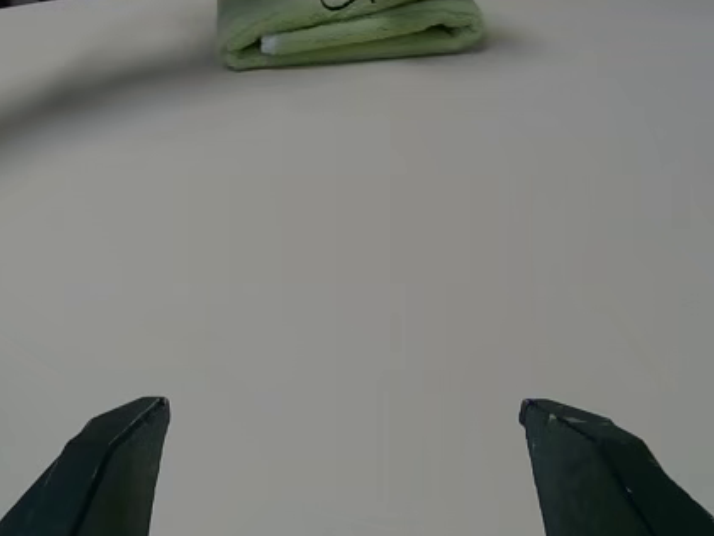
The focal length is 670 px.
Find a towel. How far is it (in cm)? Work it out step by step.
Location: (287, 9)
Opposite edges: (217, 13), (479, 13)
Apparent size = 479 - 217 = 262 px
Actual size ≈ 17.4 cm
Depth = focal length × actual size / apparent size = 670 × 17.4 / 262 = 44.5 cm
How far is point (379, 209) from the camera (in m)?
0.307
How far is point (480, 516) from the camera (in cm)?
18.5
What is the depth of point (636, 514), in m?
0.086
